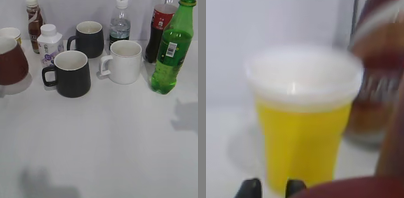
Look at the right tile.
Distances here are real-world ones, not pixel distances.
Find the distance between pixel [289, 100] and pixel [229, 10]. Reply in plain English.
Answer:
A string stretched from pixel [289, 100] to pixel [229, 10] would measure 151 millimeters.
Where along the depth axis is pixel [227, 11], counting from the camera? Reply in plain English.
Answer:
From the viewpoint of this photo, pixel [227, 11] is 296 millimeters away.
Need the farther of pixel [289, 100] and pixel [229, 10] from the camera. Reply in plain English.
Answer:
Out of pixel [289, 100] and pixel [229, 10], the one further from the camera is pixel [229, 10].
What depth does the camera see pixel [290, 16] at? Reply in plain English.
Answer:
The image puts pixel [290, 16] at a depth of 310 millimeters.
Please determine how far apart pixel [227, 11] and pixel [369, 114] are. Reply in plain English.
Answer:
The real-world distance between pixel [227, 11] and pixel [369, 114] is approximately 148 millimeters.
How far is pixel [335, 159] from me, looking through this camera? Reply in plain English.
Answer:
In camera coordinates, pixel [335, 159] has a depth of 229 millimeters.
